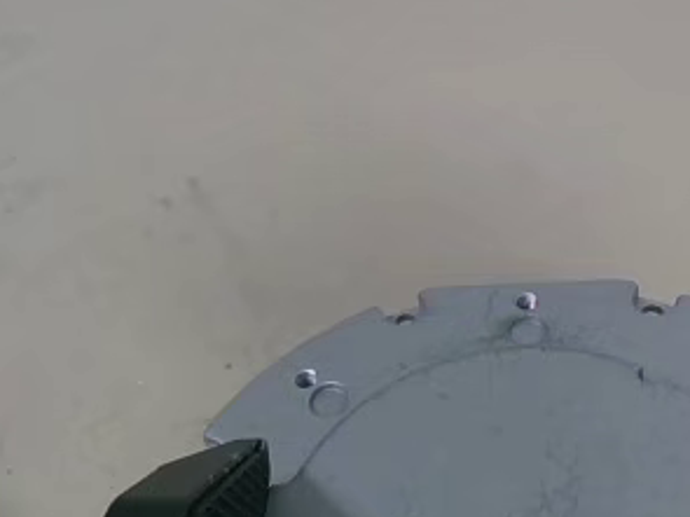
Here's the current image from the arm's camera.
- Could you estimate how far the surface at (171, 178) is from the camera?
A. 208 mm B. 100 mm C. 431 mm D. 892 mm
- A. 208 mm
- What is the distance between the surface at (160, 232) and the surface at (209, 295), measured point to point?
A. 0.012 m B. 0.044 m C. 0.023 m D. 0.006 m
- C. 0.023 m
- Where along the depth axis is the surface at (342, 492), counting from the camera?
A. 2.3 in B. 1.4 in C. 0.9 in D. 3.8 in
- D. 3.8 in
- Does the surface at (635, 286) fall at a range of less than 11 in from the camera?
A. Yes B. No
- A. Yes
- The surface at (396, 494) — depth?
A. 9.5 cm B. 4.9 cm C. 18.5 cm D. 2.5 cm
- A. 9.5 cm
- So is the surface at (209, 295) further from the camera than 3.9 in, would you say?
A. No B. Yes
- B. Yes
